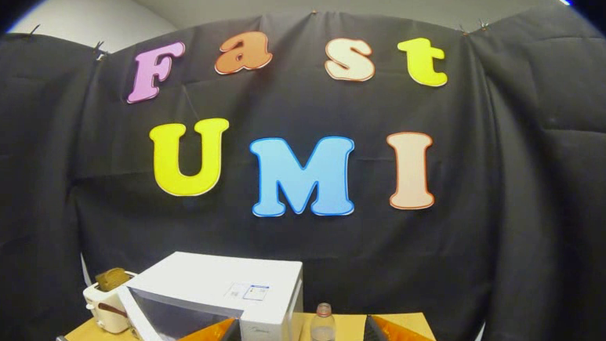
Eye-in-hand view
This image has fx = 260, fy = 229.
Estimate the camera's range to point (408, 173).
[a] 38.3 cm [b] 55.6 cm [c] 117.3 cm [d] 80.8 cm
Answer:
d
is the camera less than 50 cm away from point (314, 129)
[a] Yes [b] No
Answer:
b
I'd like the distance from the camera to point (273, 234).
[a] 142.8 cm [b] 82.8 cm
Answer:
b
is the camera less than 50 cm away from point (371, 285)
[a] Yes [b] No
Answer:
b
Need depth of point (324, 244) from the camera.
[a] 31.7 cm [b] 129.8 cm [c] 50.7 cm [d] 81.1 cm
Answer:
d
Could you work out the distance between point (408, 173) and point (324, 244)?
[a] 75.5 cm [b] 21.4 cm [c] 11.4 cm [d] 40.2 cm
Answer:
d
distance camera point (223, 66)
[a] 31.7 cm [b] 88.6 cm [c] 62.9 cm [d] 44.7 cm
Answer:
b
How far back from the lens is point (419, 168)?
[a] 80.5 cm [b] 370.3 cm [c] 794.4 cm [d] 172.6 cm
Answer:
a
